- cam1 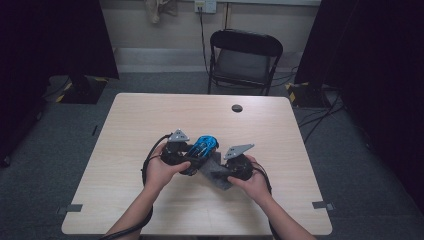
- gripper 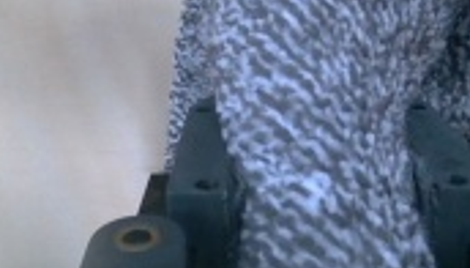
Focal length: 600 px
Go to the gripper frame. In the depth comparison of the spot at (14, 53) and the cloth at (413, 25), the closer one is the cloth at (413, 25).
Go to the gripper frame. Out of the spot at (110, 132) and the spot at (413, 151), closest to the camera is the spot at (413, 151).
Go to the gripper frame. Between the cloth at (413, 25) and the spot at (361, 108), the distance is 0.02m.
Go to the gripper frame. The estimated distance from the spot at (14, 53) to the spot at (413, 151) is 0.15m.
